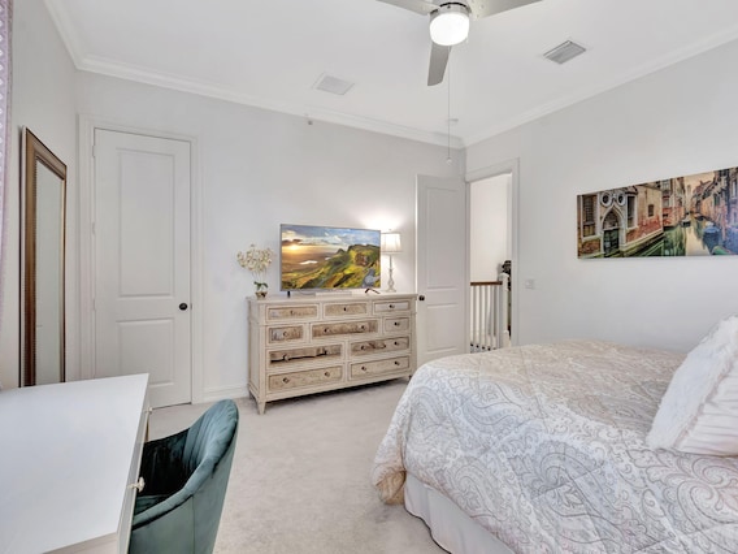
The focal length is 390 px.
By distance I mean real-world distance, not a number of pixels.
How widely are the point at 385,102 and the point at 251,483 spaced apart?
3.34 metres

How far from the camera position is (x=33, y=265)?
2.08 m

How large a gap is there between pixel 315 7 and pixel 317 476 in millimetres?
2825

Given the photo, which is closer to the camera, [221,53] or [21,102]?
[21,102]

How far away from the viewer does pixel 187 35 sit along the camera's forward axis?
2738 mm

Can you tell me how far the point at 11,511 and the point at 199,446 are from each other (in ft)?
1.83

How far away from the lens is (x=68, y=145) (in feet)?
9.34

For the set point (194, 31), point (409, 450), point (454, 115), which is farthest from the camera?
point (454, 115)

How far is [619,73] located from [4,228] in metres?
4.05

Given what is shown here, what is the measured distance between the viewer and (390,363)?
3.88 m

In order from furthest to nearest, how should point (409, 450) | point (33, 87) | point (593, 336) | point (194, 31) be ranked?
point (593, 336) → point (194, 31) → point (33, 87) → point (409, 450)

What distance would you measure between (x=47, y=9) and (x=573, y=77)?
372cm

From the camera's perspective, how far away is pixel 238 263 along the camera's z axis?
11.9ft

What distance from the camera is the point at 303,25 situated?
257cm

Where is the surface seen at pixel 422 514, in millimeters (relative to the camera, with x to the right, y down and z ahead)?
(260, 1128, 1822)

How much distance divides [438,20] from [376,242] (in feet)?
7.83

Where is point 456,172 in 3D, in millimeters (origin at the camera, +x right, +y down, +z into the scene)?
(1115, -1321, 4817)

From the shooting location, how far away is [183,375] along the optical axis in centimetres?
346

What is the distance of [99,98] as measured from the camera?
3.15 m

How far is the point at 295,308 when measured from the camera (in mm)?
3374

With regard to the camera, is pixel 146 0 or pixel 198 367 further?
pixel 198 367

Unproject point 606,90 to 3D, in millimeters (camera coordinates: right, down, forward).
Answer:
(2042, -1603, 3221)
